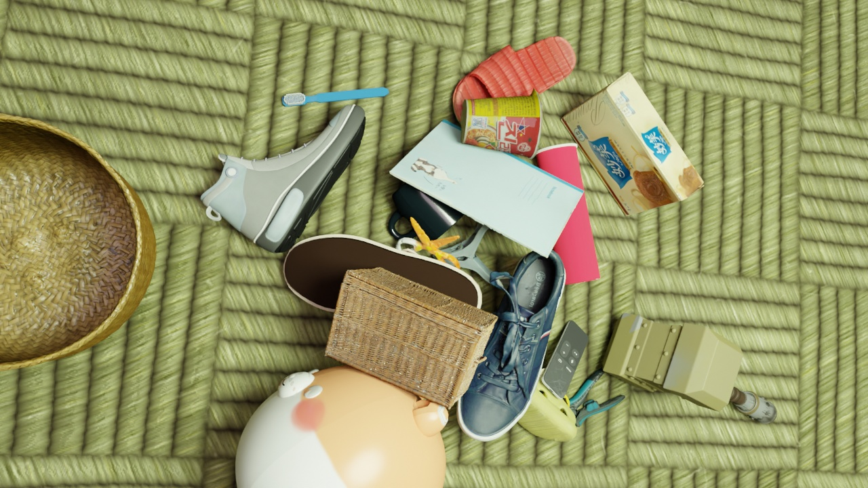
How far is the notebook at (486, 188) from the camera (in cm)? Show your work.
Edges: (413, 148), (565, 226)
Physical size across the view ≈ 25.5 cm
Apparent size = √((565 − 413)² + (226 − 148)²) = 171 px
Focal length ≈ 620 px
Depth = focal length × physical size / apparent size = 620 × 25.5 / 171 = 92.5 cm
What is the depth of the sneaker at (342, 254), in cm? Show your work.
Edges: (285, 282), (472, 277)
Physical size across the view ≈ 28.0 cm
Apparent size = √((472 − 285)² + (282 − 277)²) = 187 px
Depth = focal length × physical size / apparent size = 620 × 28.0 / 187 = 92.8 cm
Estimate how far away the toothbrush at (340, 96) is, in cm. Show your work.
Edges: (281, 100), (389, 92)
Physical size across the view ≈ 16.8 cm
Apparent size = √((389 − 281)² + (100 − 92)²) = 108 px
Depth = focal length × physical size / apparent size = 620 × 16.8 / 108 = 96.4 cm
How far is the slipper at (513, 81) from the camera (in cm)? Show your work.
Edges: (452, 98), (575, 54)
Physical size across the view ≈ 21.4 cm
Apparent size = √((575 − 452)² + (98 − 54)²) = 131 px
Depth = focal length × physical size / apparent size = 620 × 21.4 / 131 = 101.3 cm
